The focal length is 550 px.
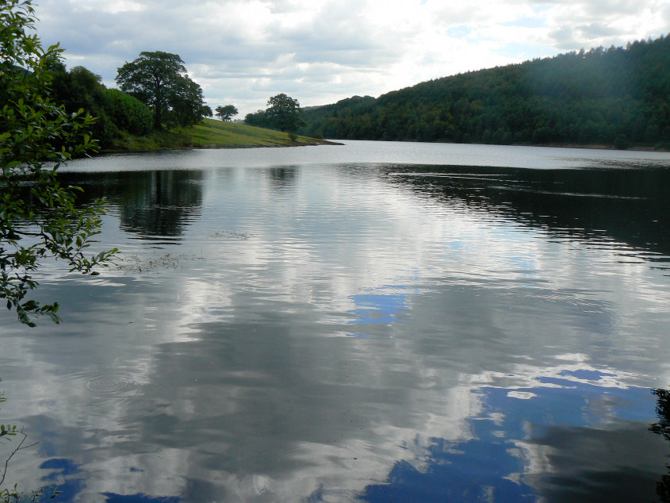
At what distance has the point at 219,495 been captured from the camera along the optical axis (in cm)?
892

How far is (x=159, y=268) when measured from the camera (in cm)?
2356

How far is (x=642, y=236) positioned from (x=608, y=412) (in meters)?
26.6

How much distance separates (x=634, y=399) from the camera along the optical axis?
12.6 meters

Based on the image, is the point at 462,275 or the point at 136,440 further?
the point at 462,275

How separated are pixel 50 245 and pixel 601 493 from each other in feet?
31.6

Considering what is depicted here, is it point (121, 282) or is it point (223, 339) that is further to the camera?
point (121, 282)

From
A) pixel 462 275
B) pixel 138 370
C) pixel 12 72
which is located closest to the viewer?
pixel 12 72

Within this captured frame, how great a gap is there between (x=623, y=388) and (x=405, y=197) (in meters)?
41.0

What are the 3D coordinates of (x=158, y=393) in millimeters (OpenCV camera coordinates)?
(-3943, 3156, 12289)

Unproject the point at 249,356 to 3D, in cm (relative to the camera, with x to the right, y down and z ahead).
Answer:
(-225, 277, 1451)

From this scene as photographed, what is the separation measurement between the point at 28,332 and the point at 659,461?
15.9m

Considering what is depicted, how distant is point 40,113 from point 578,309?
1763cm

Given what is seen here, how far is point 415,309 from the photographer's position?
1883 cm

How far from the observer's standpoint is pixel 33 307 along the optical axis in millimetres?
7629

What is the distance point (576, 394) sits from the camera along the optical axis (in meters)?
12.8

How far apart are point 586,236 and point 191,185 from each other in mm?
41459

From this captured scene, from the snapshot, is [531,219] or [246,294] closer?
[246,294]

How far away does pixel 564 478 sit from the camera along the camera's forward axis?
966 cm

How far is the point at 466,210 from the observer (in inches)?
1796

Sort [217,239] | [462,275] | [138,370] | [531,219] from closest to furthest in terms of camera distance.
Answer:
[138,370], [462,275], [217,239], [531,219]

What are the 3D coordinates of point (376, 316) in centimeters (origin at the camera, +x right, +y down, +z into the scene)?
(134, 213, 1797)

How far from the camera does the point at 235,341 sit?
611 inches
